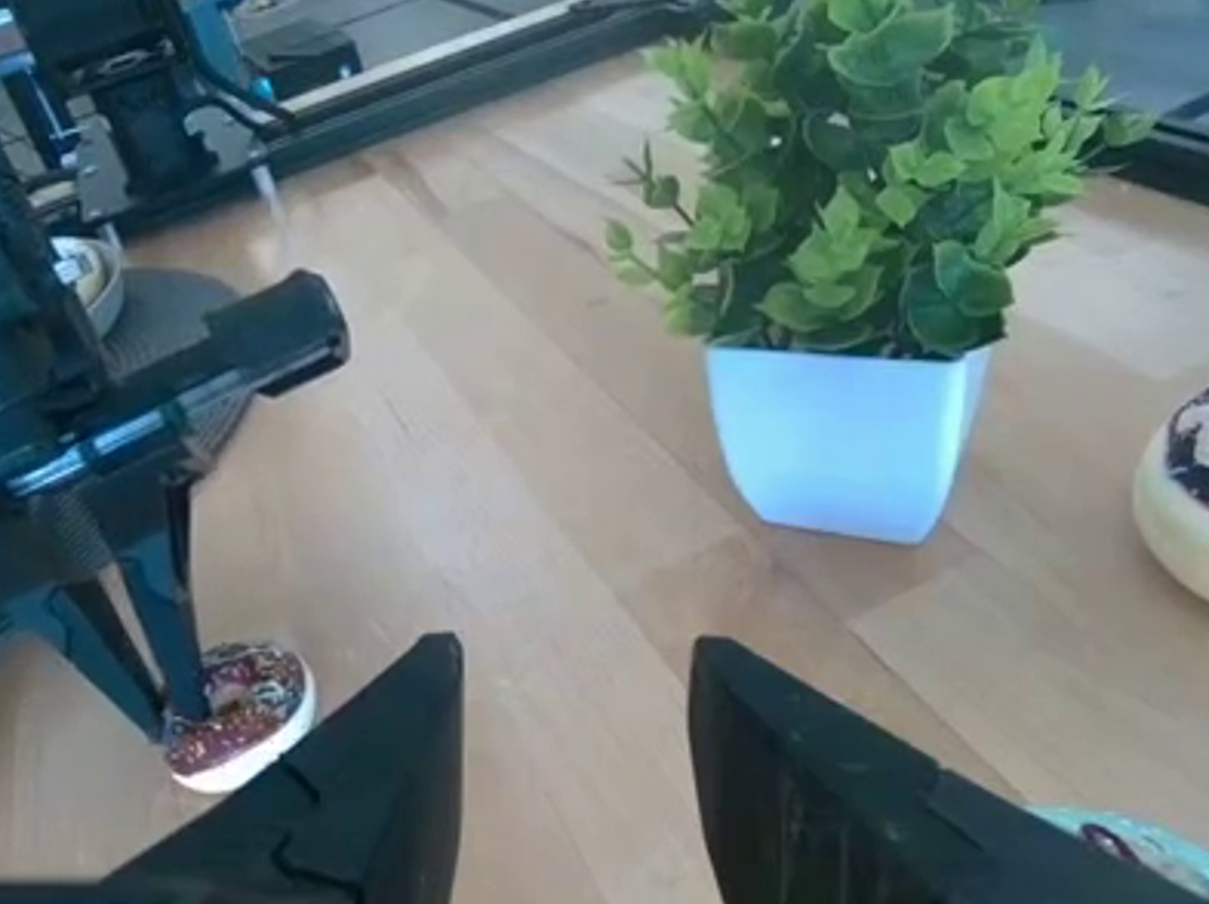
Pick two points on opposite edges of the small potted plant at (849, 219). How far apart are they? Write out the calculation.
True span ≈ 8.5 cm
Endpoints: (670, 123), (1008, 306)
Span in the image = √((1008 − 670)² + (306 − 123)²) = 384 px
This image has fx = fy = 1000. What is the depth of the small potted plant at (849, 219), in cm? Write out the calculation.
Depth = focal length × true span ÷ span in the image = 1000 × 8.5 ÷ 384 = 22.1 cm
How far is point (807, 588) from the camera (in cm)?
28.0
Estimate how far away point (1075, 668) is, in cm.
24.0
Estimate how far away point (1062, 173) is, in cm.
20.2
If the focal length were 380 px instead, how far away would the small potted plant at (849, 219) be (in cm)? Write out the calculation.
Depth = focal length × true span ÷ span in the image = 380 × 8.5 ÷ 384 = 8.4 cm
